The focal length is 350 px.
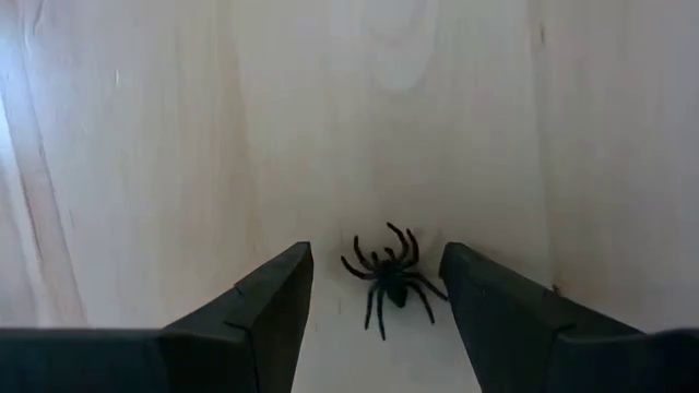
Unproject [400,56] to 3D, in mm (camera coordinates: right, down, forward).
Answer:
(14, -42, 105)

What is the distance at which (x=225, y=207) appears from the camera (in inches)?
4.54

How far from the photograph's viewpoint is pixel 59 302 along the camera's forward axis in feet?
0.413

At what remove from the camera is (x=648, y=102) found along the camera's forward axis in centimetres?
9.9

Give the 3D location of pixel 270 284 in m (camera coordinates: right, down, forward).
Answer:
(-0.017, 0.018, 0.075)

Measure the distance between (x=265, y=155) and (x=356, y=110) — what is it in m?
0.032

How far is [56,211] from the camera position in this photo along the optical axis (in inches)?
4.82

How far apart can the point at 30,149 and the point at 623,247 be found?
195 mm

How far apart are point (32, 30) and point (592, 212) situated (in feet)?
0.615

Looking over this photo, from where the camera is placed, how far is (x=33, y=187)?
12.2 centimetres

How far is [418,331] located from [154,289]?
0.090m

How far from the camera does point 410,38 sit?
0.104 m

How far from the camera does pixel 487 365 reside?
0.081 m

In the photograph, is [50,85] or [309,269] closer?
[309,269]

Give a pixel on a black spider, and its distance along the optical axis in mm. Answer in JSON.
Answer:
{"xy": [390, 277], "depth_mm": 111}

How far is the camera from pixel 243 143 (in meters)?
0.112
